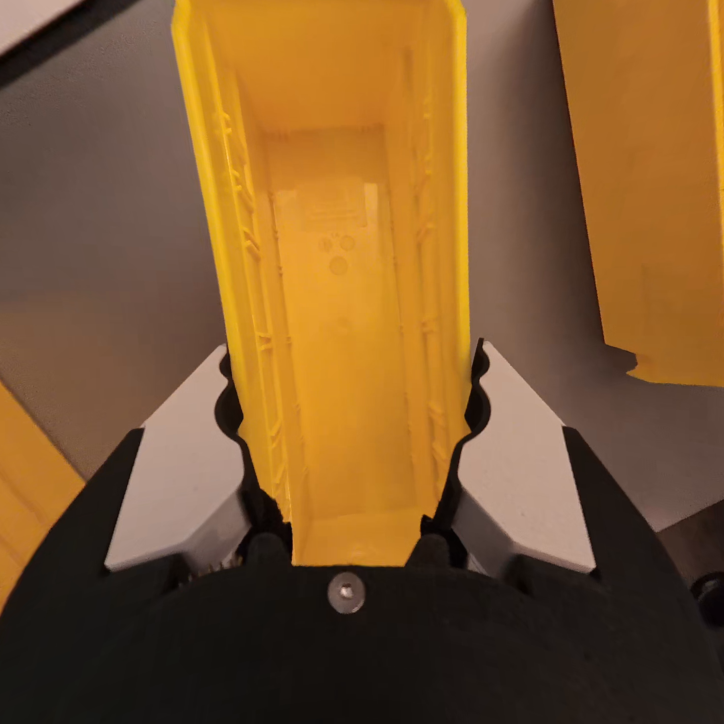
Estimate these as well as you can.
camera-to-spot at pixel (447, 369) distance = 14.9 cm
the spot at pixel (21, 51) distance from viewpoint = 20.8 cm
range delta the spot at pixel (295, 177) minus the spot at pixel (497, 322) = -7.3 cm
